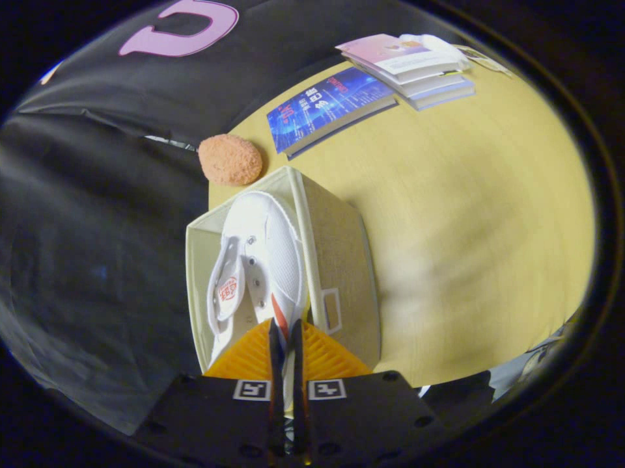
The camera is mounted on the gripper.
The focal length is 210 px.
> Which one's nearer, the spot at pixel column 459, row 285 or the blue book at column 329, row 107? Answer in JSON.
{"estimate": "spot at pixel column 459, row 285"}
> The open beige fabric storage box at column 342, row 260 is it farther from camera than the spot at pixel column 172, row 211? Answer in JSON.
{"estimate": false}
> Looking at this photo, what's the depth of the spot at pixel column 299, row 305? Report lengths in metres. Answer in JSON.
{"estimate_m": 0.134}
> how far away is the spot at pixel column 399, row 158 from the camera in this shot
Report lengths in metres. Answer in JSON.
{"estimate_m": 0.299}
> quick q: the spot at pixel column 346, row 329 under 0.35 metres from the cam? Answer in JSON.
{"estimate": true}
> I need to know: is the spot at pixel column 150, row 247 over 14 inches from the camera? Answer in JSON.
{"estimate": true}
